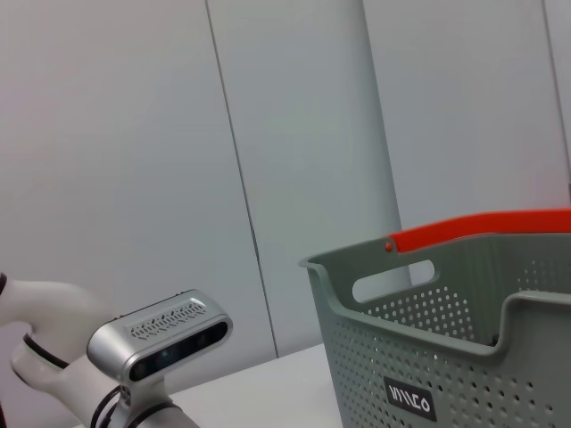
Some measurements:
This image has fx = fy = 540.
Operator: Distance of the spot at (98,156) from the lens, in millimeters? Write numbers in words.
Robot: seven hundred sixty-four millimetres
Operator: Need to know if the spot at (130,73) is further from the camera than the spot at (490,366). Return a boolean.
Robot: true
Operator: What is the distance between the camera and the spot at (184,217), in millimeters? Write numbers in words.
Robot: eight hundred sixteen millimetres
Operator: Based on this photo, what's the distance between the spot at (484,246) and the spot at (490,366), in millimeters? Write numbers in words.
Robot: three hundred twenty-two millimetres
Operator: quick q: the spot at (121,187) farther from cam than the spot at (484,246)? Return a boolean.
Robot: true
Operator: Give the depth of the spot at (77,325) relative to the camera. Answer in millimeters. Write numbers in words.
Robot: four hundred fifty-one millimetres
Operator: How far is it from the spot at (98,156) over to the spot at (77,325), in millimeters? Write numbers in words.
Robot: three hundred seventy-one millimetres
